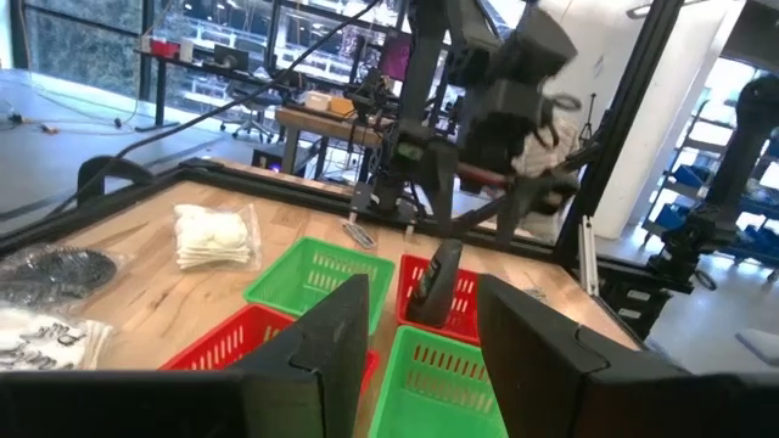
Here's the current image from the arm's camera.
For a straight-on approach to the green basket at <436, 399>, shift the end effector 0.028 metres to the right and 0.204 metres down.
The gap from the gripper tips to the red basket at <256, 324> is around 0.244 metres.
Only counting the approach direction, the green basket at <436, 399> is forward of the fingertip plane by 0.171 metres.
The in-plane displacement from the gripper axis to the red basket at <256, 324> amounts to 0.119 metres to the left and 0.128 metres down.
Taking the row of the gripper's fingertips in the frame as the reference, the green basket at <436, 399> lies below it.
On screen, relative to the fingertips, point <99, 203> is higher.
